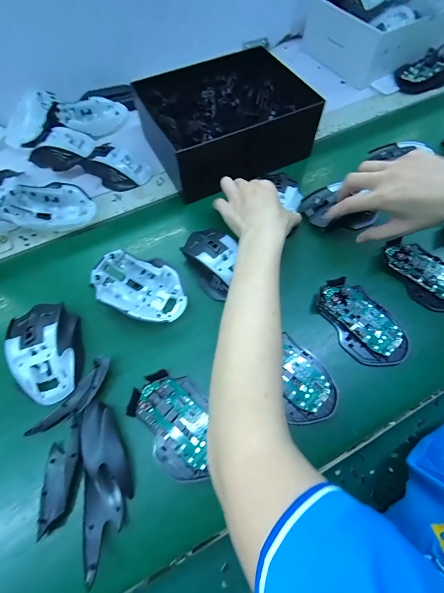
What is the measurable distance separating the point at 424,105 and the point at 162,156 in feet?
1.62

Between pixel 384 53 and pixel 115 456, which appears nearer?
pixel 115 456

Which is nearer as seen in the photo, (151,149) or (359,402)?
(359,402)

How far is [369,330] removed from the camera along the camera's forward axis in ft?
1.08

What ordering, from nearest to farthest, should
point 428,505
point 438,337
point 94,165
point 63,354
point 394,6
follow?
point 428,505, point 63,354, point 438,337, point 94,165, point 394,6

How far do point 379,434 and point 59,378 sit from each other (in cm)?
34.4

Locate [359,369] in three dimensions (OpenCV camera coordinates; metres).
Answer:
(0.156, 0.083, 0.318)

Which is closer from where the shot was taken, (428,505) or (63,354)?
(428,505)

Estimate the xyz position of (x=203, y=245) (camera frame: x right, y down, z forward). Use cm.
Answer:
(-2.4, -6.4, 35.5)

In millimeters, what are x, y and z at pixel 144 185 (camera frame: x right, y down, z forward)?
(-122, -174, 440)

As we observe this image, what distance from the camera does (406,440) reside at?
0.29 meters

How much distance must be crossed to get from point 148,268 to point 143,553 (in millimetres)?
279

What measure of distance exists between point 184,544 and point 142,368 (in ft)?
0.56

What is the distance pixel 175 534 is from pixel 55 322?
246 millimetres

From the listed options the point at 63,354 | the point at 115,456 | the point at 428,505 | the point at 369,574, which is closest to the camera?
the point at 369,574

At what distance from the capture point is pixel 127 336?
1.127ft

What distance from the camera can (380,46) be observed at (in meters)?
0.50

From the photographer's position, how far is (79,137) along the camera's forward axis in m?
0.44

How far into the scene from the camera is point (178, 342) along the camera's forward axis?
1.123 ft

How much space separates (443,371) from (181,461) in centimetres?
30.7

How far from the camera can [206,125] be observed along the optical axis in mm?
448

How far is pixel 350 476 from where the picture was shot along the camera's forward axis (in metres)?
0.27

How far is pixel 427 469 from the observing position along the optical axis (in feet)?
0.72
